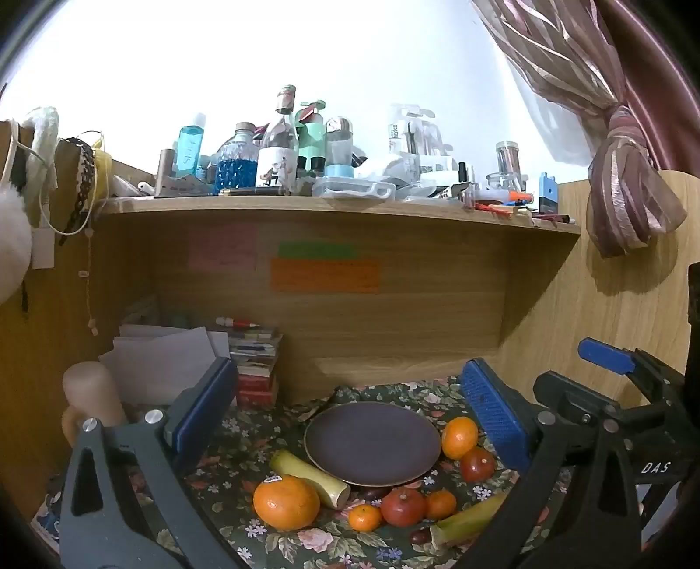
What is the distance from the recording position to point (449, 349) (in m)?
0.562

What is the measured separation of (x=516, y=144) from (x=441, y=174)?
26.8cm

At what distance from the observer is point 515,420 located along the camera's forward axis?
0.064 metres

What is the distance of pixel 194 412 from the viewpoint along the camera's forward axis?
6.6 centimetres

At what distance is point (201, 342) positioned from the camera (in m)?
0.357

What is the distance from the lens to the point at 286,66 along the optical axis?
1.421ft

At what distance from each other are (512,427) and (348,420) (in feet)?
1.238

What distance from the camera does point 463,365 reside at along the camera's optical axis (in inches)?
22.51

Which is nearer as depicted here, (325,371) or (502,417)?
(502,417)

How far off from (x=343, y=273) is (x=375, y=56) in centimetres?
50.8

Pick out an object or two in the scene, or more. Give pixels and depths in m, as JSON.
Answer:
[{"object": "plate", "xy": [372, 442], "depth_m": 0.346}, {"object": "big round orange", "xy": [287, 504], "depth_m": 0.183}]

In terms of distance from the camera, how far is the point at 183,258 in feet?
1.492

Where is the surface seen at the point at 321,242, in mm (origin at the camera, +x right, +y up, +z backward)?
(-54, 74, -493)

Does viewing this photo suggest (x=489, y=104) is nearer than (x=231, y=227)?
No

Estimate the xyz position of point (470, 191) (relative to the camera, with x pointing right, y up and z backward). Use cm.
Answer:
(15.3, 11.6, -30.3)

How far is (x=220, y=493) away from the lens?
20.7 centimetres

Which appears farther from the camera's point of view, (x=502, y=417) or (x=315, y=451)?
(x=315, y=451)

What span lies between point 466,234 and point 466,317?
0.183 metres
